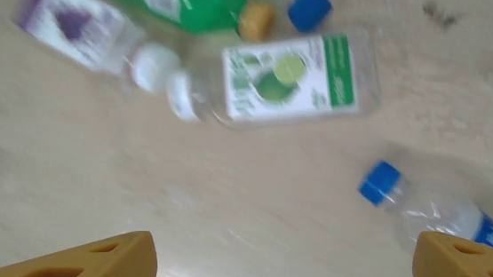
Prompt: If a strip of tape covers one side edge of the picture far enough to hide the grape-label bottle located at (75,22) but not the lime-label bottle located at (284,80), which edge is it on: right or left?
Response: left

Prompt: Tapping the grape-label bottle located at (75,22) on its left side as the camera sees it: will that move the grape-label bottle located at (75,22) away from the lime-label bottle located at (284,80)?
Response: no

